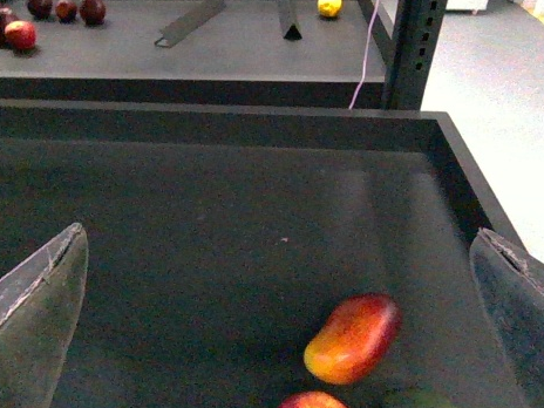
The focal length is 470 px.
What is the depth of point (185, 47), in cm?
116.4
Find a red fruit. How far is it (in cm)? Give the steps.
Position in the image: (361, 327)
Edges: (323, 380), (386, 295)
Size in pixels = √((386 − 323)² + (380 − 295)²) = 106 px
Physical size ≈ 11.3 cm
Depth = focal length × physical size / size in pixels = 470 × 11.3 / 106 = 50.1 cm
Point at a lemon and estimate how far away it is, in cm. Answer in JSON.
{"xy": [330, 1], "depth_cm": 130.8}
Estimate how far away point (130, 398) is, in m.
0.461
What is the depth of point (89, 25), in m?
1.304
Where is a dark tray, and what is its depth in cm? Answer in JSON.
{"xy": [233, 222], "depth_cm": 66.9}
